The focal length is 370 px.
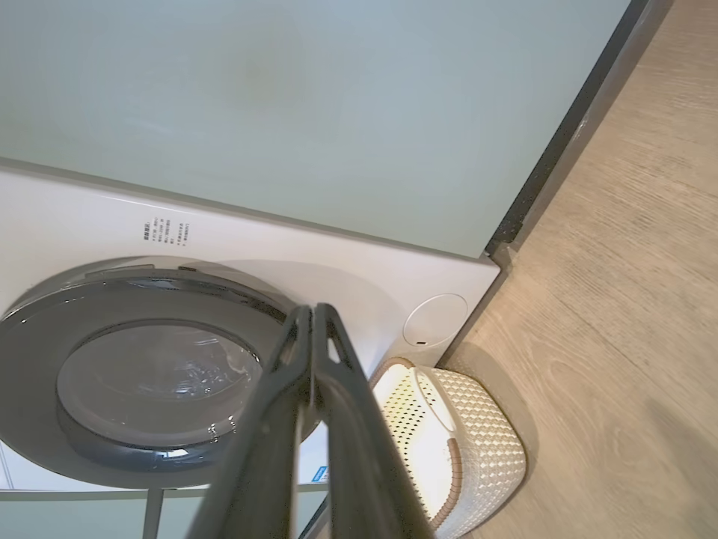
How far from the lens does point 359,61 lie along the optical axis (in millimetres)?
348

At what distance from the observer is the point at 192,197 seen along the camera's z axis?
1.203 feet

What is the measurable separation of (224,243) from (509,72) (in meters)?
0.36

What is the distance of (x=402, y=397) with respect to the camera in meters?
0.62

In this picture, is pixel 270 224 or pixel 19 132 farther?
pixel 270 224

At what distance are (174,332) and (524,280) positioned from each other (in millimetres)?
502

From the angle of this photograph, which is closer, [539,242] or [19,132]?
[19,132]

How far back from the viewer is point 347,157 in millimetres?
395

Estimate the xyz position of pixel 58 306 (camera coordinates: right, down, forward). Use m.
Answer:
(-0.321, 0.040, 0.355)

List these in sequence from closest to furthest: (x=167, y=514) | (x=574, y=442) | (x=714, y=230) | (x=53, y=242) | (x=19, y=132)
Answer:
1. (x=19, y=132)
2. (x=53, y=242)
3. (x=714, y=230)
4. (x=574, y=442)
5. (x=167, y=514)

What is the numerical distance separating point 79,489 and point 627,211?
95.5 cm

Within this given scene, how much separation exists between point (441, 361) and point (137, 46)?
62.4cm

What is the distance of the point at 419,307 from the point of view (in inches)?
22.07

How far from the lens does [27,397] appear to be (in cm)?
42.7

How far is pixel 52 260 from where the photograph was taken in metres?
0.35

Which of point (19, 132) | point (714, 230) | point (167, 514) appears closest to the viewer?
point (19, 132)

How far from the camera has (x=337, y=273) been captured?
47.8 centimetres

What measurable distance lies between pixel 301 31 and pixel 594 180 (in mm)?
409

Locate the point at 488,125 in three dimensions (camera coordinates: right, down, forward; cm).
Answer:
(14.4, -16.2, 43.0)

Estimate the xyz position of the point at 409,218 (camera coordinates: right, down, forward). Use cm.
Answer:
(6.1, -6.3, 46.5)

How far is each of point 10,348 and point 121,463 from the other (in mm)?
287

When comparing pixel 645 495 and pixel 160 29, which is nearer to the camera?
pixel 160 29

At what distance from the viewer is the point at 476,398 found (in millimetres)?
541
